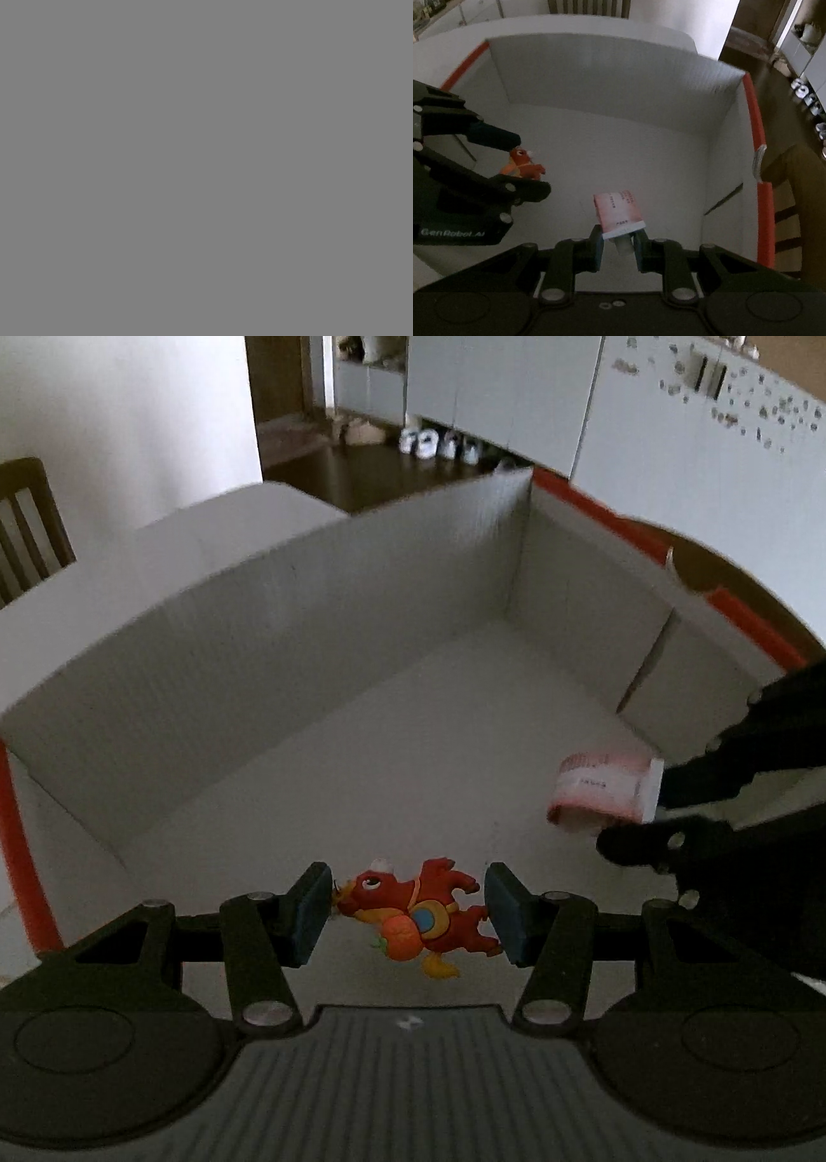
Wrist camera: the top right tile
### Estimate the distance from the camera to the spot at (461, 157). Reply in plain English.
The spot at (461, 157) sits about 0.204 metres away.

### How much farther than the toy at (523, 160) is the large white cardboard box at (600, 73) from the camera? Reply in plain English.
Depth difference is 0.040 metres.

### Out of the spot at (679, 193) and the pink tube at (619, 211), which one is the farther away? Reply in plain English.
The spot at (679, 193) sits farther back.

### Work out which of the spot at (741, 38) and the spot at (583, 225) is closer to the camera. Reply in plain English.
The spot at (583, 225), by the look of it.

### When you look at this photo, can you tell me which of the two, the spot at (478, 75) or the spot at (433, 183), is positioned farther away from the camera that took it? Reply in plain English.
Looks like the spot at (478, 75).

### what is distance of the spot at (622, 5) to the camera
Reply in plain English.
Around 0.845 metres.

